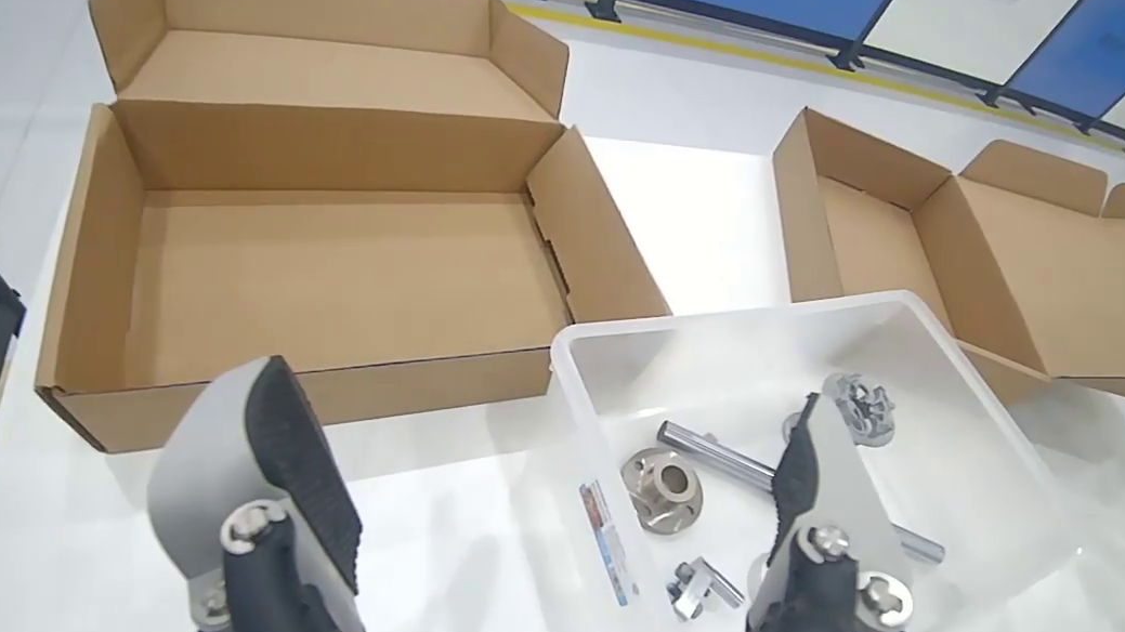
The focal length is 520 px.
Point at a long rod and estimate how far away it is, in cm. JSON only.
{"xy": [675, 436], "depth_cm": 35.2}
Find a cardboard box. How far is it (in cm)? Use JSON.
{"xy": [342, 174], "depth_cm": 39.9}
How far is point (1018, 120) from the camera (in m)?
2.688
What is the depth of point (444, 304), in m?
0.376
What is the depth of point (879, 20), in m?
2.142
